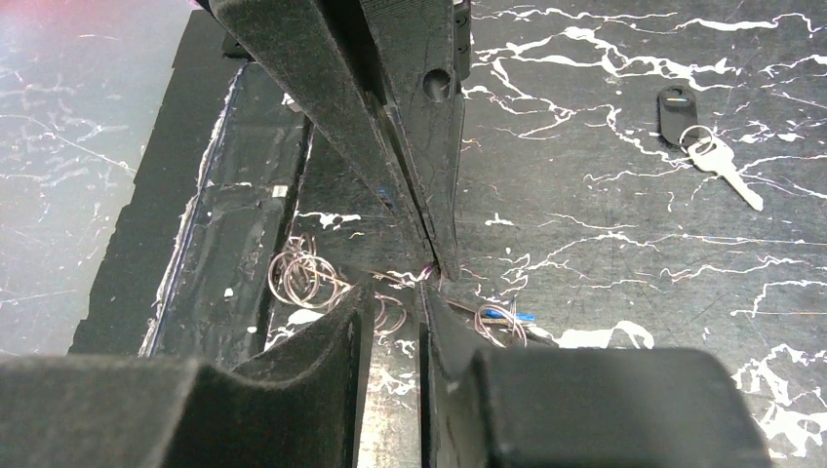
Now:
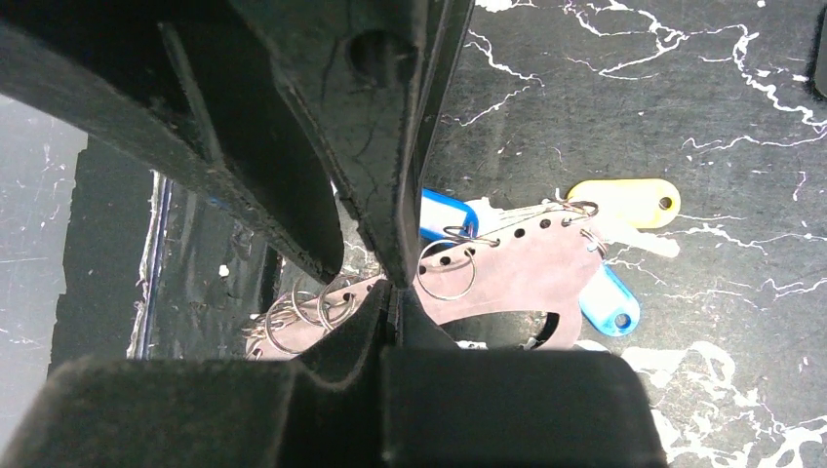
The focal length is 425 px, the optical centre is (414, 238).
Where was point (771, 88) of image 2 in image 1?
[637, 140]
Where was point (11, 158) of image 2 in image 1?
[65, 214]
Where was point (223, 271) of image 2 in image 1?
[228, 293]
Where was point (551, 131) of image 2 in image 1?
[488, 174]
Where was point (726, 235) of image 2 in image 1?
[626, 238]
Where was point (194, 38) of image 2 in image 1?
moved
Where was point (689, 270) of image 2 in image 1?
[604, 266]
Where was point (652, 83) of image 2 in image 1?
[556, 141]
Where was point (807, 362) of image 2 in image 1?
[708, 331]
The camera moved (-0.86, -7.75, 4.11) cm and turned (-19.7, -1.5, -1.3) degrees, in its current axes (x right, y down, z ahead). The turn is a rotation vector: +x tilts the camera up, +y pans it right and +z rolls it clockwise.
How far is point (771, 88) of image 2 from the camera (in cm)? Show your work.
In image 1: (637, 140)
Lens distortion: small
Corrected for the turn = (637, 140) rotated by (19.7, 1.5, 1.3) degrees = (692, -31)
Shift in y = -31 − 88 = -119 px
Pixels from centre = -31 − 238 = -269 px
Depth = (focal length × move down − pixels from centre × move ahead) ÷ shift = (425 × (-7.75) − (-269) × 4.11) ÷ (-119) = (-3293.75 − (-1105.59)) ÷ (-119) = -2188.16 ÷ (-119) = 18.4 cm
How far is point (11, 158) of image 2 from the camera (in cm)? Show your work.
In image 1: (65, 214)
Lens distortion: small
Corrected for the turn = (65, 214) rotated by (19.7, 1.5, 1.3) degrees = (57, 52)
Shift in y = 52 − 158 = -106 px
Pixels from centre = 52 − 238 = -186 px
Depth = (focal length × move down − pixels from centre × move ahead) ÷ shift = (425 × (-7.75) − (-186) × 4.11) ÷ (-106) = (-3293.75 − (-764.46)) ÷ (-106) = -2529.29 ÷ (-106) = 23.9 cm
